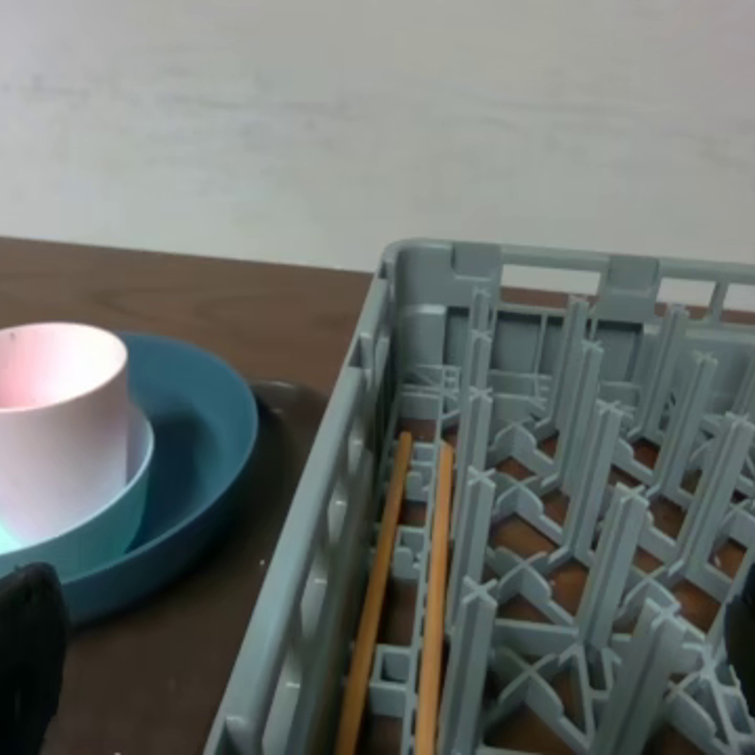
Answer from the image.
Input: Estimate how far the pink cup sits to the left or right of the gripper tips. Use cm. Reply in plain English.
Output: Approximately 16.8 centimetres left.
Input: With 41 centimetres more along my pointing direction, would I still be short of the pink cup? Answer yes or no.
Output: no
